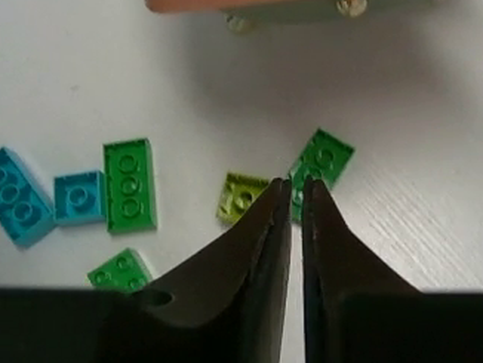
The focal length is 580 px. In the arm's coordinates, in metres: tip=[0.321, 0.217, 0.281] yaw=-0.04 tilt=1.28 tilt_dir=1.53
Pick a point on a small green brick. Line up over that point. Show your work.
Small green brick: pixel (240, 187)
Spot straight below the gripper: (305, 302)
Gap right in the picture: about -0.046 m
Gap up in the picture: about 0.075 m
Picture right, in the arm's axes = (cos(yaw), sin(yaw)) = (cos(-0.04), sin(-0.04)) = (0.999, -0.040)
Picture up, in the arm's axes = (-sin(yaw), cos(yaw)) = (0.040, 0.999)
Move = gap right * picture right + gap up * picture up = -0.046 * (0.999, -0.040) + 0.075 * (0.040, 0.999) = (-0.043, 0.077) m
Target = tip + move = (0.321, 0.217) + (-0.043, 0.077) = (0.278, 0.294) m
Length of the move = sqrt((-0.043)^2 + 0.077^2) = 0.088 m
Already lined up (within 0.02 m)? 0.088 >= 0.02, so no
